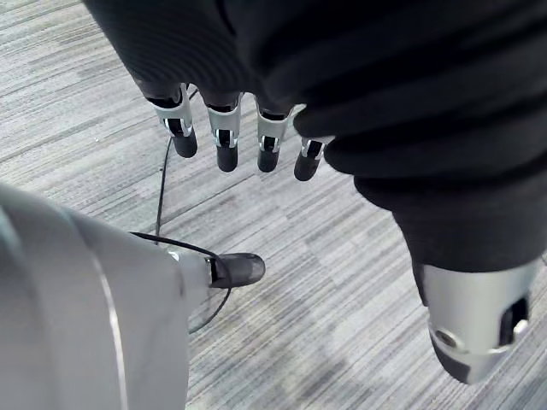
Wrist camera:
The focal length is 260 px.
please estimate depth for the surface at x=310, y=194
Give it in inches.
Around 24.2 inches.
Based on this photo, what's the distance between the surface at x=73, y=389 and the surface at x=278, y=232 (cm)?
Around 46.8 centimeters.
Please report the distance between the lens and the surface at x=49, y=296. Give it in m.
Around 0.113 meters.
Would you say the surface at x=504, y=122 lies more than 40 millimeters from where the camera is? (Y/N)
Y.
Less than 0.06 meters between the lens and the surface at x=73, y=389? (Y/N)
N.
